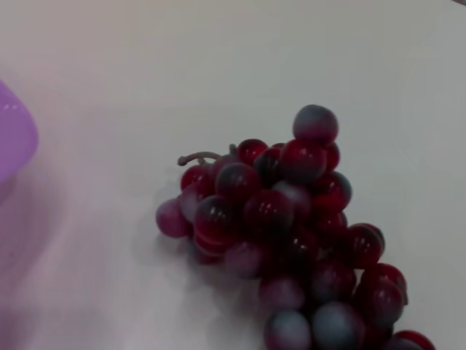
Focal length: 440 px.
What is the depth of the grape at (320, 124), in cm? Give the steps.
Actual span: about 1.8 cm
Edge pixels: (295, 119), (338, 129)
Span in the image = sqrt((338 - 295)^2 + (129 - 119)^2) = 44 px
Depth = focal length * actual span / span in the image = 440 * 1.8 / 44 = 18.0 cm
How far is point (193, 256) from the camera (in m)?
0.22
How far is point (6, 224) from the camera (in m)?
0.22
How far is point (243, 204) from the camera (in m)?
0.17
